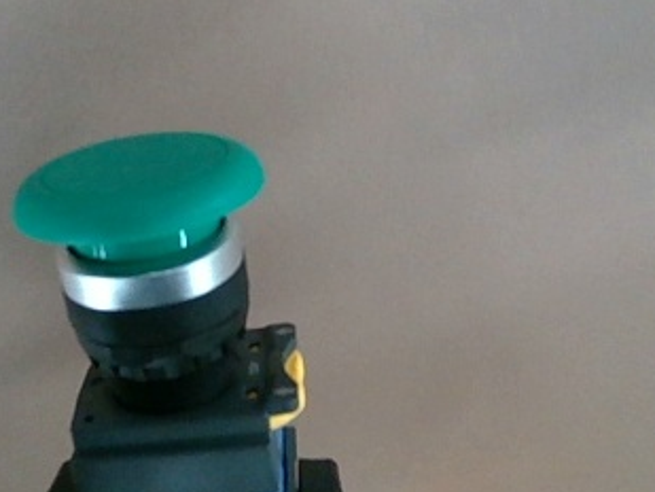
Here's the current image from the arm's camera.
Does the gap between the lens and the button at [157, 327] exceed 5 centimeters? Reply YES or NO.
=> YES
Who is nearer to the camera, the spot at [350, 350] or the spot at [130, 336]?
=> The spot at [130, 336]
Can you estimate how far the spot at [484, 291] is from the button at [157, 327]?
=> ~19.0 centimeters
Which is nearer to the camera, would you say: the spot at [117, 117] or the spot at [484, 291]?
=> The spot at [117, 117]
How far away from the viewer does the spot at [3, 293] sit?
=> ~28.8 centimeters
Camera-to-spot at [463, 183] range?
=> ~27.9 centimeters
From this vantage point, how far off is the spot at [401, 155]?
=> ~27.3 centimeters
